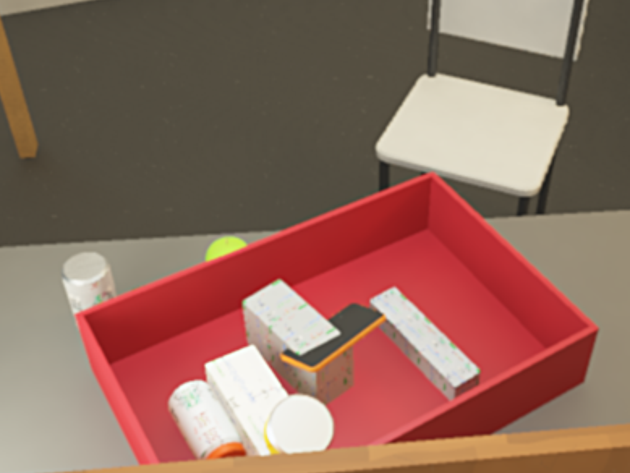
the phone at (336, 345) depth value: 1.22 m
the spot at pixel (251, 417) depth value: 1.17 m
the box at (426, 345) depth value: 1.29 m
